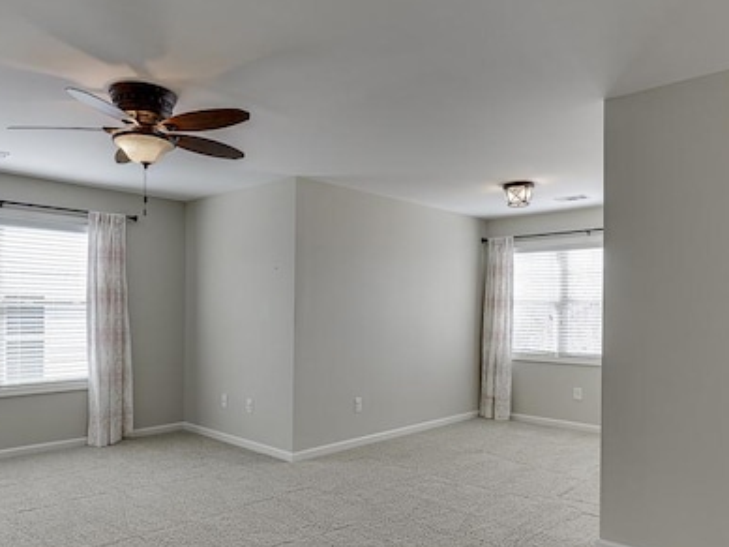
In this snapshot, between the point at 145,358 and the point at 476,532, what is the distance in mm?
3815

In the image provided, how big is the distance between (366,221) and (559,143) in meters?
2.13

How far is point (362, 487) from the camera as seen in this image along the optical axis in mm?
4288

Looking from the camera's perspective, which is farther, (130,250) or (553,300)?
(553,300)

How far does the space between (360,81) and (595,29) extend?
107cm

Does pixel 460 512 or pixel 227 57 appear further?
pixel 460 512

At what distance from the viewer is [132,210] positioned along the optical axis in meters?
5.84

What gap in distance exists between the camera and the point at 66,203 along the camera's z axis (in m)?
5.39

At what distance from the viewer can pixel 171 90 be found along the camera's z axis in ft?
10.2

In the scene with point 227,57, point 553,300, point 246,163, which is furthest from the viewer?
point 553,300

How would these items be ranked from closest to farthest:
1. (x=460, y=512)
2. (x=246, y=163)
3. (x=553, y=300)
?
(x=460, y=512) < (x=246, y=163) < (x=553, y=300)

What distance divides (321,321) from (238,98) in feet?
8.10

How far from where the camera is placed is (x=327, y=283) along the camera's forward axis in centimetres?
536

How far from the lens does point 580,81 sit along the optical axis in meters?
3.07

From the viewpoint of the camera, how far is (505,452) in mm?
5454

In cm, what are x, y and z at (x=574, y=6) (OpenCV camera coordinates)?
(78, -99, 234)

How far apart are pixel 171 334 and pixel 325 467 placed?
235cm

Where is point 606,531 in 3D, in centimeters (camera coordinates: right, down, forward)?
(129, 138, 320)

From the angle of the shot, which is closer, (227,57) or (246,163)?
(227,57)

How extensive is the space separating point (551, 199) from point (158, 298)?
412 centimetres

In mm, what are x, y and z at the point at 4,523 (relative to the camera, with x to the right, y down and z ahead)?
(-2189, 1520, 3433)

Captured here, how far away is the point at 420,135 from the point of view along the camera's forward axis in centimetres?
395

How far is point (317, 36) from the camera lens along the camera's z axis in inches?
100
